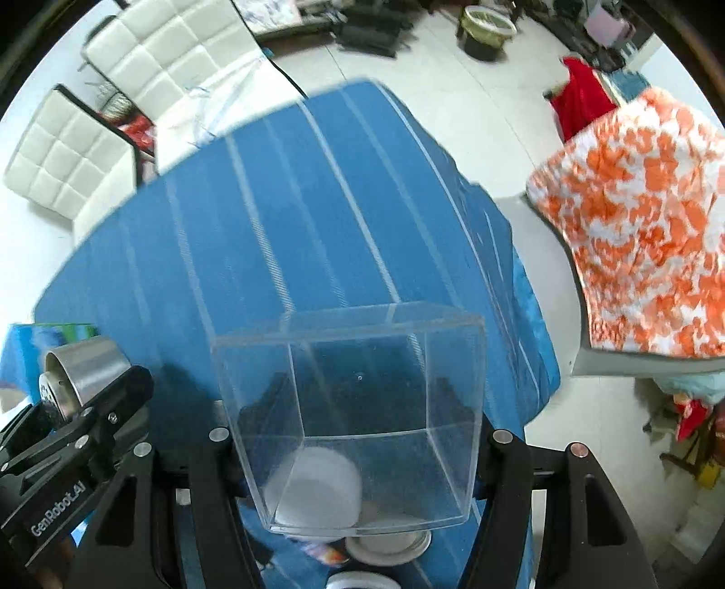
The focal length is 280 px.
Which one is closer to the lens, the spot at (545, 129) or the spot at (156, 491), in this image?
the spot at (156, 491)

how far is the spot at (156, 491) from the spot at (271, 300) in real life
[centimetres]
15.5 cm

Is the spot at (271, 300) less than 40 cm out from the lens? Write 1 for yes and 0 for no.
1

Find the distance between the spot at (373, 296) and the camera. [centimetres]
18.7 cm

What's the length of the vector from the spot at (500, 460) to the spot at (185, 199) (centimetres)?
27.6 cm

